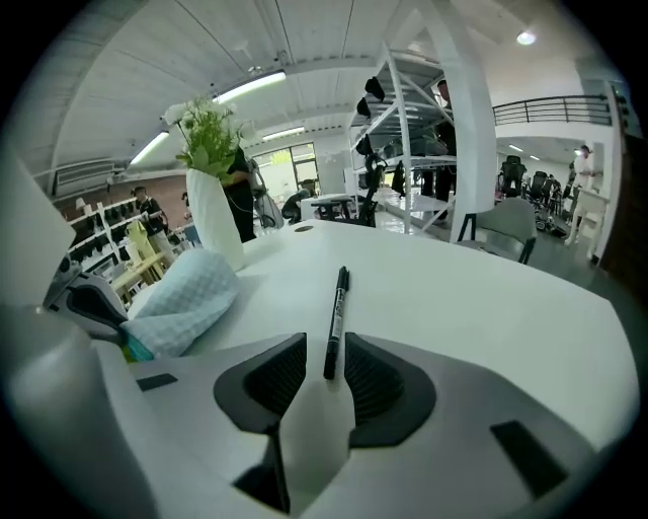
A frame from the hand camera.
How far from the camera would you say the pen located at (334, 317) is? 14.5 centimetres.
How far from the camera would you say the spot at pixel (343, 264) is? 24.5 centimetres.
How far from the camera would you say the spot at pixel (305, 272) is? 24.0 centimetres.
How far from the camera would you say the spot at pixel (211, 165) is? 19.5 centimetres.
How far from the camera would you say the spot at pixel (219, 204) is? 22.1 centimetres.
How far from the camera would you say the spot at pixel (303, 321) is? 15.4 centimetres.
